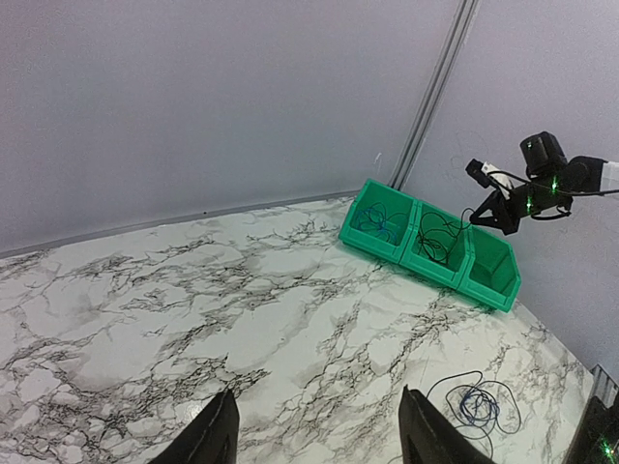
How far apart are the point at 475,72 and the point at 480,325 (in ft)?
1.90

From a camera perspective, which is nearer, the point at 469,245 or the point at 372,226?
the point at 469,245

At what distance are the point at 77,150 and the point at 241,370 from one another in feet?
1.30

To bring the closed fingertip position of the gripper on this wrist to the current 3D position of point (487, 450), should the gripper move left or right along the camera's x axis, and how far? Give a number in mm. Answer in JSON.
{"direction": "right", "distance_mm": 233}

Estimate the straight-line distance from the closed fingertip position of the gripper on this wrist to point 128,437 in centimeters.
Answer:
30.3

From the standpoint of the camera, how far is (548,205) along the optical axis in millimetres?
459

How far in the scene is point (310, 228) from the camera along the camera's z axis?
2.089 ft

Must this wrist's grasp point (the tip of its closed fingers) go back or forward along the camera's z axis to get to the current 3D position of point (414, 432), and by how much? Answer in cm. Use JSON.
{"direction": "back", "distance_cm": 1.7}

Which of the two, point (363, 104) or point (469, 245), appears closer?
point (469, 245)

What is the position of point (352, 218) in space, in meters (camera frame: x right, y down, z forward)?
(0.068, -0.036, 0.601)

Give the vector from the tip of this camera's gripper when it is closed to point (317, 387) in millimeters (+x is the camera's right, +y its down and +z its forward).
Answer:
(2, 131, 283)

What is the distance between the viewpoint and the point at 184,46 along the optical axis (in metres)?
0.39

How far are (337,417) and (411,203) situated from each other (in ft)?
1.54

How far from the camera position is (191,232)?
21.21 inches

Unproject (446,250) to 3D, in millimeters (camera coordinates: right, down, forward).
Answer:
(289, 27, 683)

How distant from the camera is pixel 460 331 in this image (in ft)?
1.67

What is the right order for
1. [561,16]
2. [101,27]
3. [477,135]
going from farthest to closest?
[477,135] > [561,16] > [101,27]

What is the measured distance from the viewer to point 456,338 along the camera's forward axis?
1.621 feet

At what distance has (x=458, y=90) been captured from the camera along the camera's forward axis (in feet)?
2.31

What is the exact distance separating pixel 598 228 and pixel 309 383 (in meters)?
0.64

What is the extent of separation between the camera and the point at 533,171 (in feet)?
1.56

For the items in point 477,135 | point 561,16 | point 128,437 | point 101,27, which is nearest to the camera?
point 128,437

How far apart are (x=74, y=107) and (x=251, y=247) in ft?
1.20

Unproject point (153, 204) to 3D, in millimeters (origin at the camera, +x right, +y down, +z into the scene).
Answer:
(-289, -61, 530)

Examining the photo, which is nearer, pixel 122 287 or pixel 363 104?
pixel 122 287

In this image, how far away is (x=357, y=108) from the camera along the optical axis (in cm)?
66.1

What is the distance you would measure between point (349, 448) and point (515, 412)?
0.28 m
